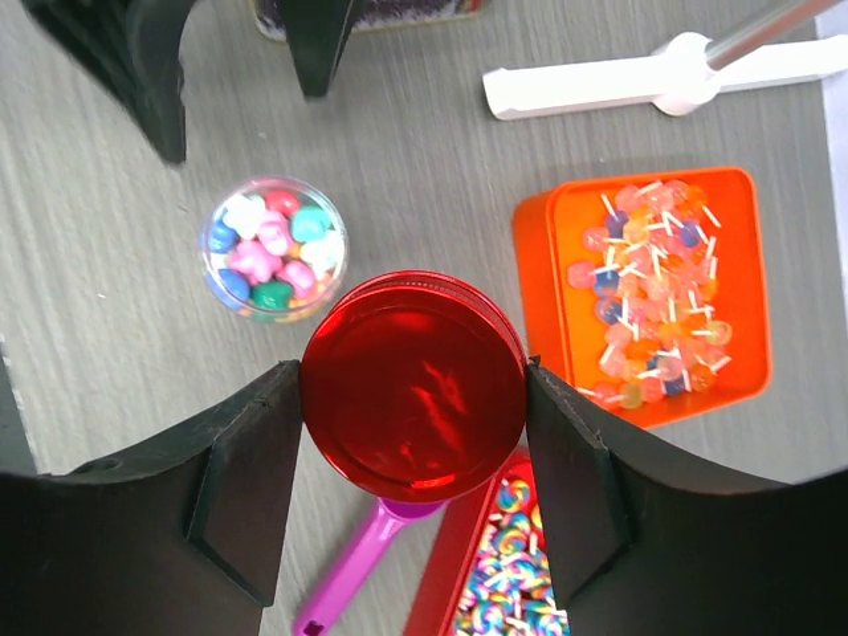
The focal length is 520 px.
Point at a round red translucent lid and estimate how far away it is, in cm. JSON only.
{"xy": [414, 394], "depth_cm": 13.8}
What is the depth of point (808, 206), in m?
0.499
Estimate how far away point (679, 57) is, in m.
0.407
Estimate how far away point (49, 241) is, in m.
0.308
